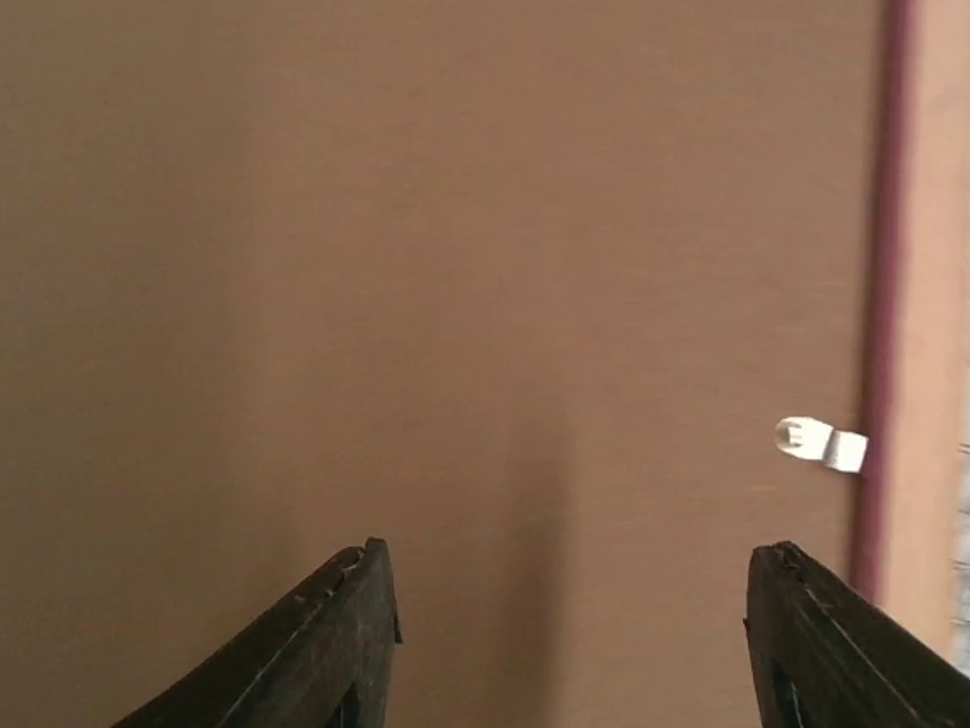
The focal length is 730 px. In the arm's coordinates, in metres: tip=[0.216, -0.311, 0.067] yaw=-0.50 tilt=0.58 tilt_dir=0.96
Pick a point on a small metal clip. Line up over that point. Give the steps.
Small metal clip: pixel (821, 444)
Going straight down, the gripper lands at: (552, 529)
Gap right in the image ~ 0.056 m
Gap up in the image ~ 0.016 m
Image right, in the arm's axes = (cos(yaw), sin(yaw)) = (cos(-0.50), sin(-0.50)) = (0.878, -0.479)
Image up, in the arm's axes = (-sin(yaw), cos(yaw)) = (0.479, 0.878)
Move = gap right * image right + gap up * image up = 0.056 * (0.878, -0.479) + 0.016 * (0.479, 0.878) = (0.057, -0.013) m
Target = tip + move = (0.216, -0.311) + (0.057, -0.013) = (0.273, -0.324) m
Length of the move = sqrt(0.057**2 + (-0.013)**2) = 0.058 m
Lined up already (within 0.02 m)? 0.058 >= 0.02, so no
